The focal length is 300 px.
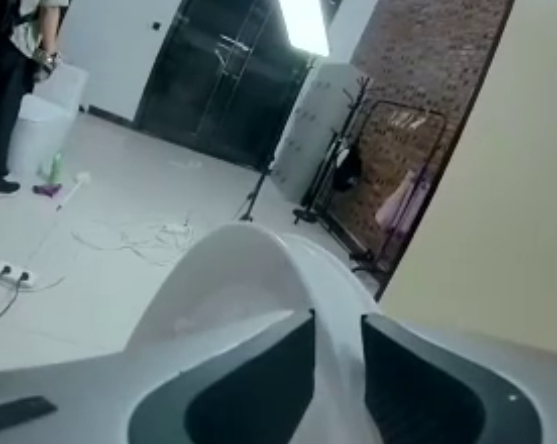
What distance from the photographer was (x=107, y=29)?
303.4 centimetres

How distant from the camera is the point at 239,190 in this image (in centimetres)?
336.8

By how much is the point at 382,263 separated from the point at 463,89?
1.609m

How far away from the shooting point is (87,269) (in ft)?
4.604

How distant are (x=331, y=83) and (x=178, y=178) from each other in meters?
2.073

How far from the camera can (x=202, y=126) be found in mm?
3918

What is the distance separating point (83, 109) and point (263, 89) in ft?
7.595

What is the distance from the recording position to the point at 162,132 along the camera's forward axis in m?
3.826

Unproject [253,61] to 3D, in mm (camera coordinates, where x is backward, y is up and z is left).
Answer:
(-3660, 2060, 389)

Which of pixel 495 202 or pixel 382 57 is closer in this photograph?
pixel 495 202

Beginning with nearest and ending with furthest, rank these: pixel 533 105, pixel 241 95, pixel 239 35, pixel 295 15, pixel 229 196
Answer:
pixel 533 105, pixel 295 15, pixel 229 196, pixel 239 35, pixel 241 95

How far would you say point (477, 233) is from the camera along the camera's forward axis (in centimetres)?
34.2

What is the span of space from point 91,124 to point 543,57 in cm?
396.1

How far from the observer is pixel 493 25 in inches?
69.20

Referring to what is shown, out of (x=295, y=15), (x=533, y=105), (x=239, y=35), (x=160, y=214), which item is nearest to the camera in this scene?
(x=533, y=105)

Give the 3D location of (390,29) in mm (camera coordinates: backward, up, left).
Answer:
(-3035, 2318, -1296)

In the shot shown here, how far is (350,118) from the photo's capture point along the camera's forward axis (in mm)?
3111

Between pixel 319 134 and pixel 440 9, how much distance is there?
75.68 inches

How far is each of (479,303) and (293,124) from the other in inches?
157.71

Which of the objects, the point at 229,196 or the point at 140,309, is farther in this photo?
the point at 229,196

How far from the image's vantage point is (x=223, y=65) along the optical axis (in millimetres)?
3600

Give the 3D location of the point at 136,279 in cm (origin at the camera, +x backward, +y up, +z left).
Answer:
(-151.0, -29.3, 70.1)

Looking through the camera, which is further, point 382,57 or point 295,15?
point 382,57
